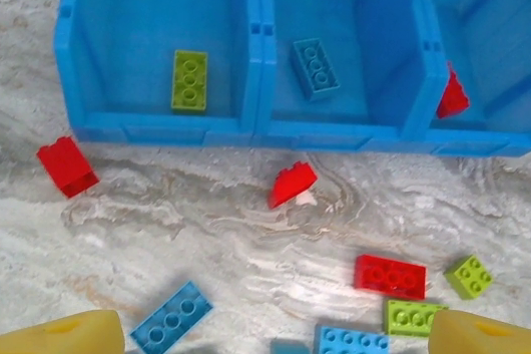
Question: If every pixel's x is replaced by image width minus x, does the light blue lego at <188, 306> then sit to the right or left of the lime brick at <407, 318>?
Answer: right

Question: If the robot clears objects from right to left in the image, which does it pick first, the light blue lego at <188, 306> or the lime green lego at <469, 278>?
Answer: the lime green lego

Question: To slide the lime green lego at <469, 278> to the nearest side edge of the photo, which way should it move, left or right?
Answer: right

